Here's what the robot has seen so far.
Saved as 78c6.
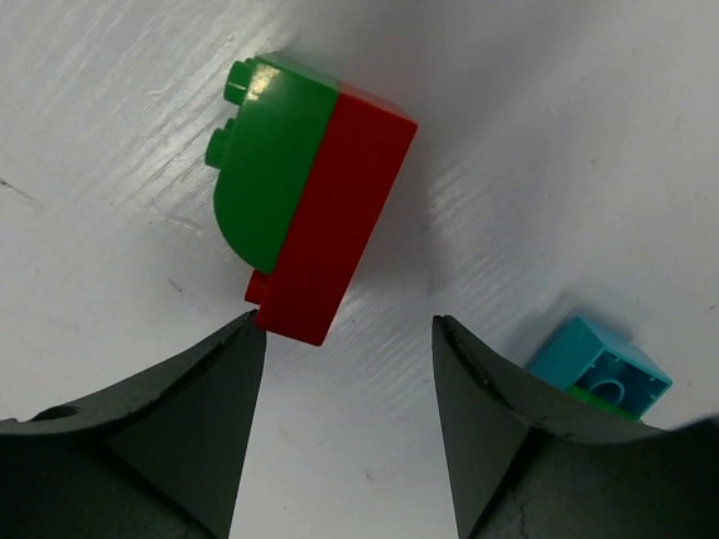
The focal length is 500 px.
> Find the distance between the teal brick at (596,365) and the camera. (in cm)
About 15.9 cm.
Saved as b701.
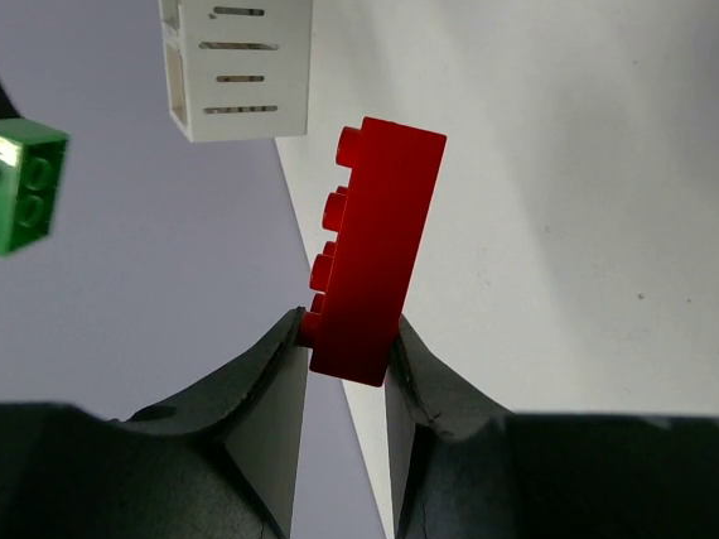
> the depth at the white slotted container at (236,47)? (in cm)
About 47.9 cm.
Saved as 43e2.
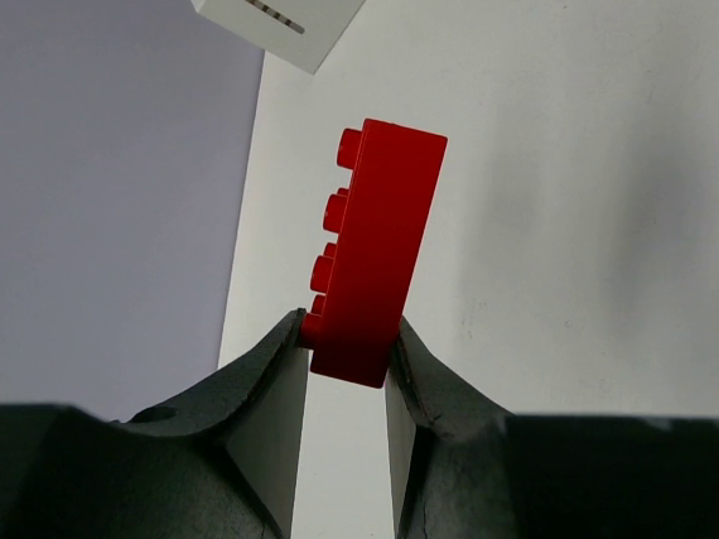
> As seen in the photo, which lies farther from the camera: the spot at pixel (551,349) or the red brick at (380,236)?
The spot at pixel (551,349).
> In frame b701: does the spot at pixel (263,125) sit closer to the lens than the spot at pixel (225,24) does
No.
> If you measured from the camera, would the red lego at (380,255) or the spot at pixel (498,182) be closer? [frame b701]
The red lego at (380,255).
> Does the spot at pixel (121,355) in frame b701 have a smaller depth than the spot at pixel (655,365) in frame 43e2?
No.
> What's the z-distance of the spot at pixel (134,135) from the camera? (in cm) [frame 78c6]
About 13.8 cm.
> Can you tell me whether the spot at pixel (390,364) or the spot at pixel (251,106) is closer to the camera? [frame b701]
The spot at pixel (390,364).
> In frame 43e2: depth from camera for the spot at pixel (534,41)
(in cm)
About 32.5 cm.
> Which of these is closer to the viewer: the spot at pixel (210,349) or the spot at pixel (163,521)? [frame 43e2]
The spot at pixel (163,521).
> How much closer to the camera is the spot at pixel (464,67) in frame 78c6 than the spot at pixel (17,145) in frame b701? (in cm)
4.1 cm.
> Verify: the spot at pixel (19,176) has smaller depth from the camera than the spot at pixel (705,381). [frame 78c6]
Yes.
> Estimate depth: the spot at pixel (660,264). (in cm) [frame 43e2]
About 25.5 cm.
